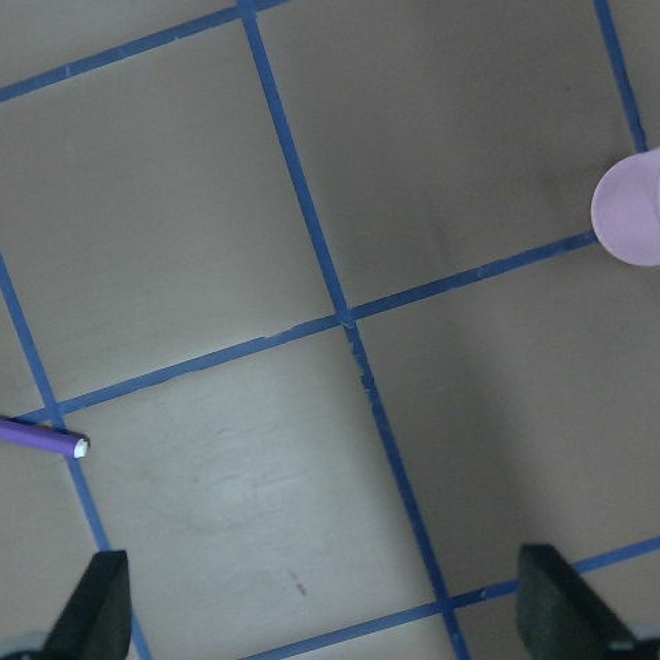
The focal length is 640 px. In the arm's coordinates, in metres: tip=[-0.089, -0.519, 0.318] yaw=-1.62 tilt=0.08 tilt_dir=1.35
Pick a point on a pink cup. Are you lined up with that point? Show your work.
Pink cup: at (649, 200)
Spot straight below the gripper: (322, 369)
Error right in the picture ≈ 0.204 m
Error up in the picture ≈ 0.116 m
Picture right, in the arm's axes = (cos(yaw), sin(yaw)) = (cos(-1.62), sin(-1.62)) = (-0.049, -0.999)
Picture up, in the arm's axes = (-sin(yaw), cos(yaw)) = (0.999, -0.049)
Move = error right · picture right + error up · picture up = 0.204 · (-0.049, -0.999) + 0.116 · (0.999, -0.049) = (0.106, -0.209) m
New position = tip + move = (-0.089, -0.519) + (0.106, -0.209) = (0.017, -0.728) m
Length of the move = √(0.106² + (-0.209)²) = 0.234 m
Lined up (within 0.02 m)? 0.234 ≥ 0.02, so no
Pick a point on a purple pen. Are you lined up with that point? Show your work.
Purple pen: at (44, 439)
Spot straight below the gripper: (322, 369)
Error right in the picture ≈ -0.214 m
Error up in the picture ≈ -0.055 m
Picture right, in the arm's axes = (cos(yaw), sin(yaw)) = (cos(-1.62), sin(-1.62)) = (-0.049, -0.999)
Picture up, in the arm's axes = (-sin(yaw), cos(yaw)) = (0.999, -0.049)
Move = error right · picture right + error up · picture up = -0.214 · (-0.049, -0.999) + (-0.055) · (0.999, -0.049) = (-0.044, 0.216) m
New position = tip + move = (-0.089, -0.519) + (-0.044, 0.216) = (-0.133, -0.303) m
Length of the move = √((-0.044)² + 0.216²) = 0.220 m
Lined up (within 0.02 m)? 0.220 ≥ 0.02, so no
